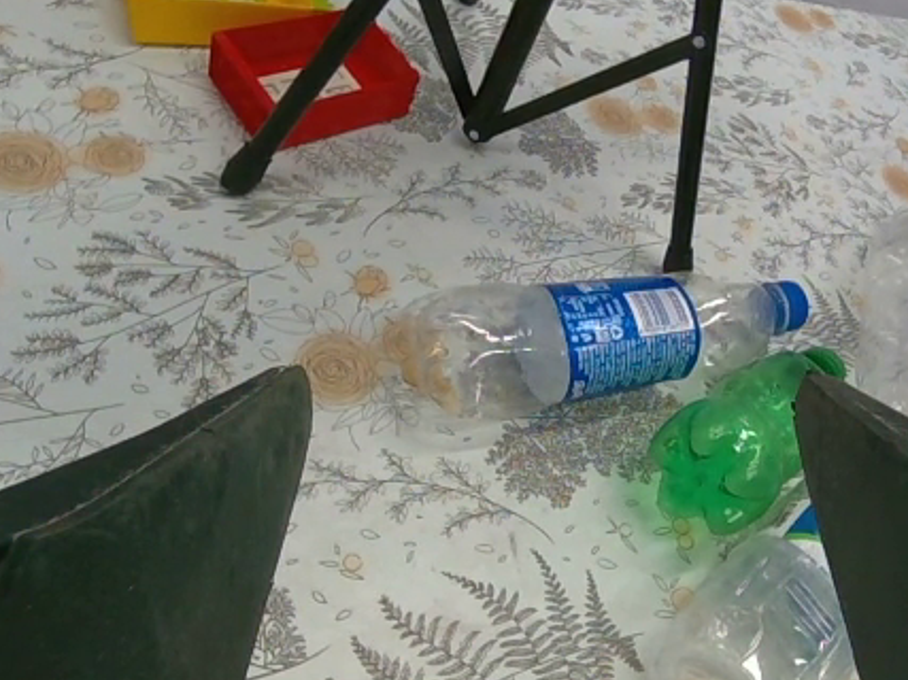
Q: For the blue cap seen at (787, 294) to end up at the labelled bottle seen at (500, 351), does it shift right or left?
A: left
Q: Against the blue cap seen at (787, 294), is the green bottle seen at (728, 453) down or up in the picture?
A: down
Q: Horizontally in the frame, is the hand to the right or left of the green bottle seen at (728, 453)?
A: left
